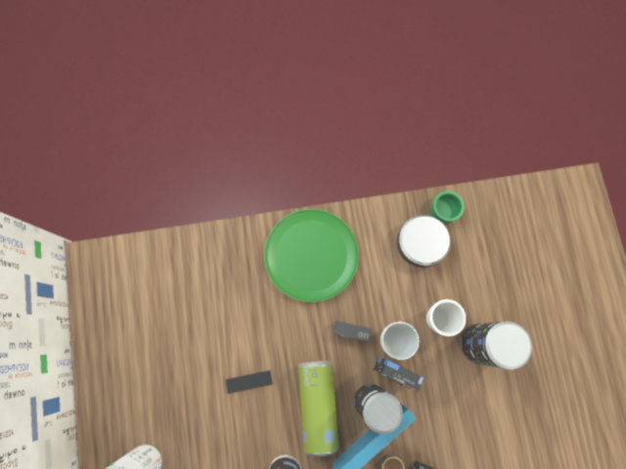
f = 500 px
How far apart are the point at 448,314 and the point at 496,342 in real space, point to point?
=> 12 cm
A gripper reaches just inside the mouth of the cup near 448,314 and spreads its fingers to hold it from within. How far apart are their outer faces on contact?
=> 5 cm
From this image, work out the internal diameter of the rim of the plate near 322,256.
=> 15 cm
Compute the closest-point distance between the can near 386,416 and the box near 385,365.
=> 2 cm
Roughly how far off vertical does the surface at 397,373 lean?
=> 90°
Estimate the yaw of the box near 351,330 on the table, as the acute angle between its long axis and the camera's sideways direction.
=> 13°
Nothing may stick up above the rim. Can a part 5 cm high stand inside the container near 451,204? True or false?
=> False
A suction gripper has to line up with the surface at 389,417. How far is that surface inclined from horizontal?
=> 0°
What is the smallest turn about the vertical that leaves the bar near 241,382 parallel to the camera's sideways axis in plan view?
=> 11°
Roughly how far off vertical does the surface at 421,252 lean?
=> 90°
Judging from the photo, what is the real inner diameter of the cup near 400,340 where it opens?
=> 5 cm
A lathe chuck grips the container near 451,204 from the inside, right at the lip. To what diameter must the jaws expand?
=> 4 cm
